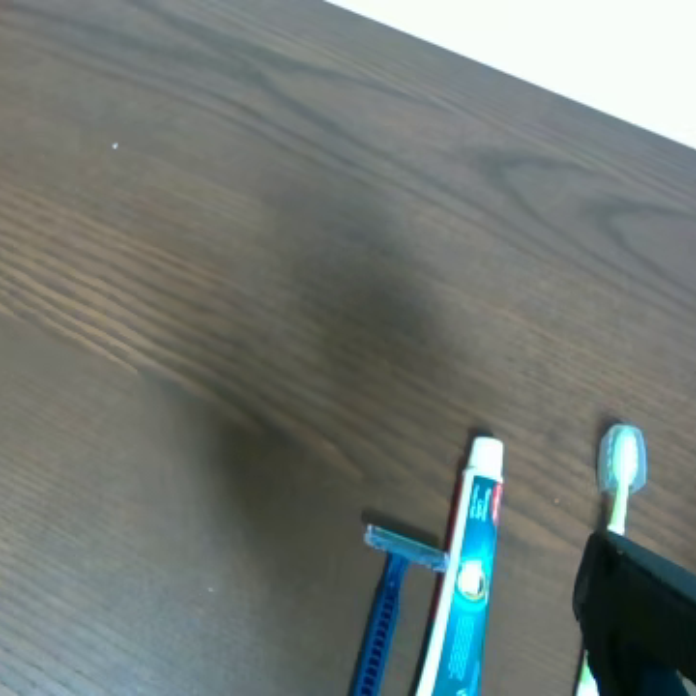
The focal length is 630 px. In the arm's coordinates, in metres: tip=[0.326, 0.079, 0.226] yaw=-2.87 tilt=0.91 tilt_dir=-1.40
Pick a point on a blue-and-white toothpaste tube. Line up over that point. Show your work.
Blue-and-white toothpaste tube: at (451, 666)
Spot straight below the gripper: (201, 623)
Error right in the image: about 0.120 m
Error up in the image: about -0.019 m
Image right, in the arm's axes = (cos(yaw), sin(yaw)) = (cos(-2.87), sin(-2.87)) = (-0.963, -0.268)
Image up, in the arm's axes = (-sin(yaw), cos(yaw)) = (0.268, -0.963)
Move = error right * image right + error up * image up = 0.120 * (-0.963, -0.268) + (-0.019) * (0.268, -0.963) = (-0.121, -0.014) m
Goal = tip + move = (0.326, 0.079) + (-0.121, -0.014) = (0.205, 0.065) m
Distance to move = sqrt((-0.121)^2 + (-0.014)^2) = 0.122 m
Lined up before the move (within 0.02 m)? 0.122 >= 0.02, so no
